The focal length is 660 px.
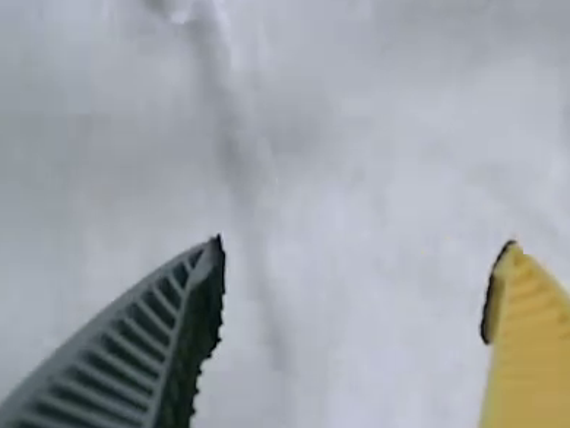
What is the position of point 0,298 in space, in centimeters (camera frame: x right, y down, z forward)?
(-7.5, 2.2, 17.7)

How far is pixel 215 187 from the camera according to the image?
0.167m

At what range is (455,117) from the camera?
0.525 ft

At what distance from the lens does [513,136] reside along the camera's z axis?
0.526ft

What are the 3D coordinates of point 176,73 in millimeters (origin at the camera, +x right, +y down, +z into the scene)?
(-27, -35, 161)

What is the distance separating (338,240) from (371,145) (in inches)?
1.01

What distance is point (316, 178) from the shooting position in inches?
6.50

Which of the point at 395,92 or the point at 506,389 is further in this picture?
the point at 395,92

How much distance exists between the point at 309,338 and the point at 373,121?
0.058 m

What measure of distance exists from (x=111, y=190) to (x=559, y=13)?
0.385 ft

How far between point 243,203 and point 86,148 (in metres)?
0.042

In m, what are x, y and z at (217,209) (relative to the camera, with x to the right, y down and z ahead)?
(-0.017, -0.001, 0.168)

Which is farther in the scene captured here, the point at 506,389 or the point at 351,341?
the point at 351,341

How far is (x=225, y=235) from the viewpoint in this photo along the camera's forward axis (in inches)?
6.67

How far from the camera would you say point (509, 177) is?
163 mm

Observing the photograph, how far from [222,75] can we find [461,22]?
59 mm

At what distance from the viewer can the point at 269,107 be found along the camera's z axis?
16.2 centimetres

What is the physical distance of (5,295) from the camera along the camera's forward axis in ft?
0.579

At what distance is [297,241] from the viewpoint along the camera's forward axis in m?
0.169

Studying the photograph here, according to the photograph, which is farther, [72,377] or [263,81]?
[263,81]
